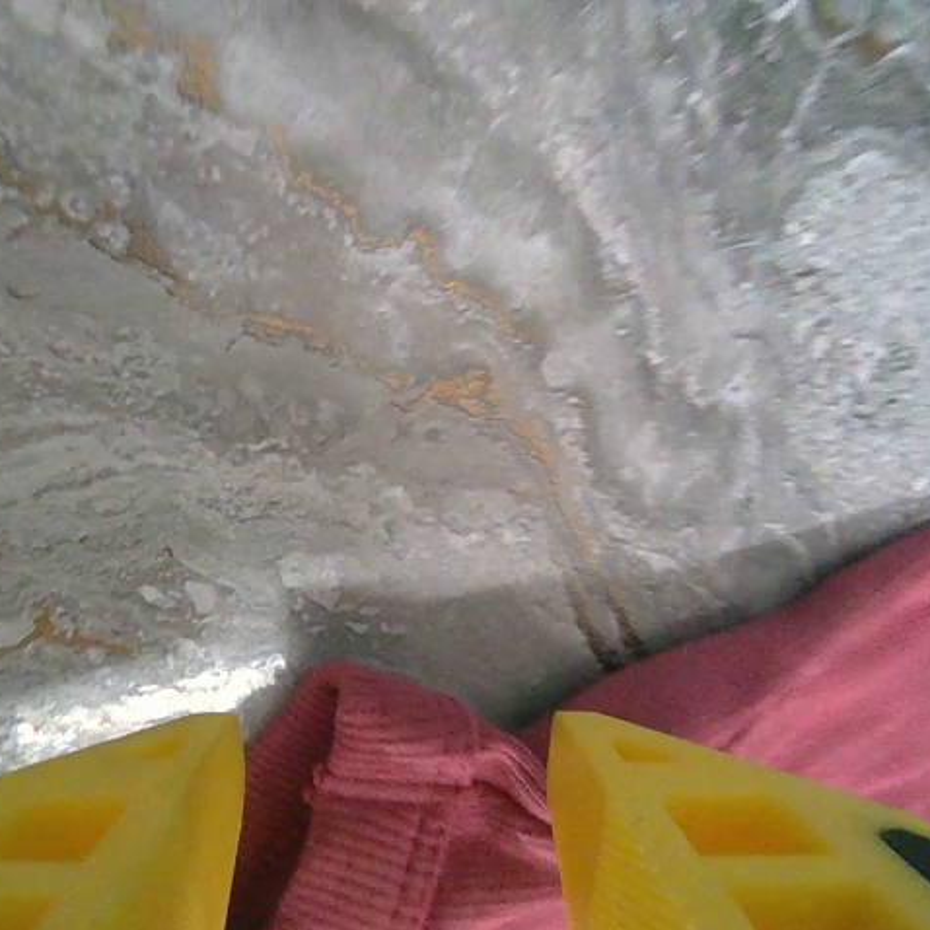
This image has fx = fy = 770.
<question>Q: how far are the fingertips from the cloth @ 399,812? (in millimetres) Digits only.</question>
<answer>18</answer>
